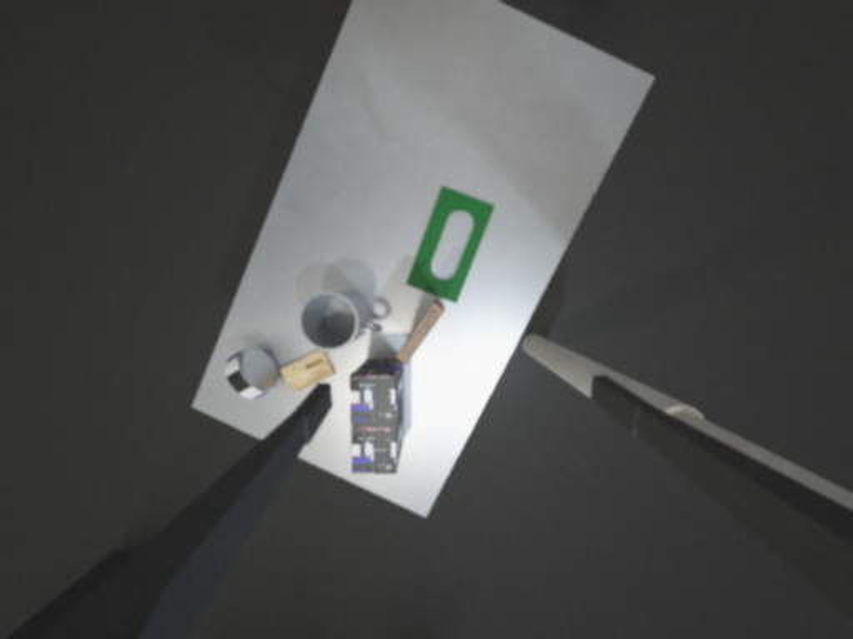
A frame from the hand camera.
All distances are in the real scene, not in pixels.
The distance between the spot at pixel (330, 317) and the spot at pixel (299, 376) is 125 millimeters.
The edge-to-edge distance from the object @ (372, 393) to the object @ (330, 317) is 40 millimeters.
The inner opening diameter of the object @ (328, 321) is 83 millimeters.
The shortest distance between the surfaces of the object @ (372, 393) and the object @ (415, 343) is 35 millimeters.
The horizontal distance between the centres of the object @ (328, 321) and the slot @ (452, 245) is 225 millimeters.
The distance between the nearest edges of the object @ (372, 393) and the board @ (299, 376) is 56 millimeters.
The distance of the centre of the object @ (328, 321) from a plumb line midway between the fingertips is 173 millimeters.
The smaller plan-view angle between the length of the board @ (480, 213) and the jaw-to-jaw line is 68°.
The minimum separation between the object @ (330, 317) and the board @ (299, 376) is 32 millimeters.
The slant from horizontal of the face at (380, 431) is 0°.
